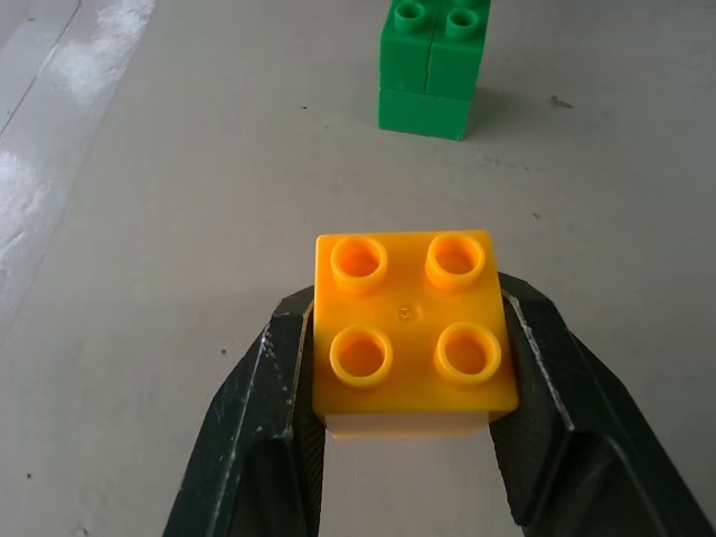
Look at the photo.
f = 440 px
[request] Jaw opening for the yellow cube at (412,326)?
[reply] 3.3 cm wide.
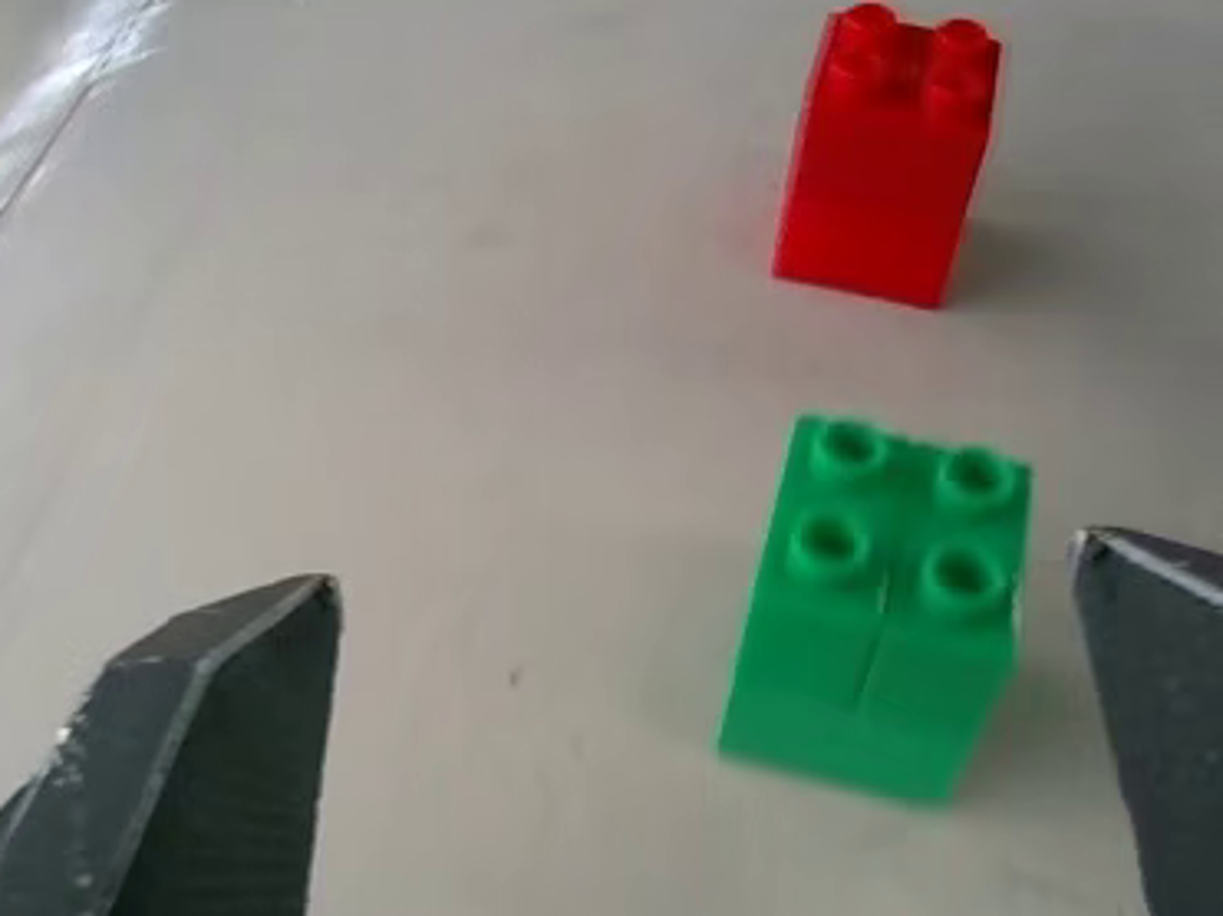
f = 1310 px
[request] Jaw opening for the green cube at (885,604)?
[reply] 3.1 cm wide.
